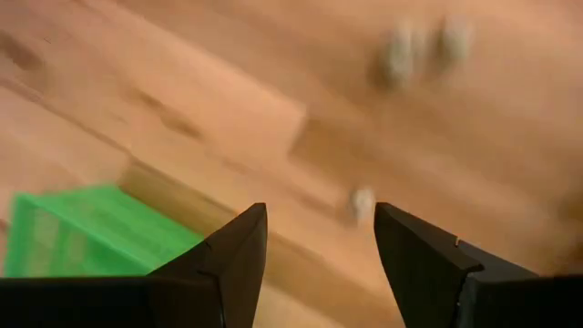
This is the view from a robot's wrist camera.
Wrist-cam up/down from the gripper's centerline toward the green basket at (87, 232): down
left or right from the jaws to the green basket at (87, 232): left
Euclidean distance to the small pale whitish trinket at (363, 200) from fingertips (m): 0.082
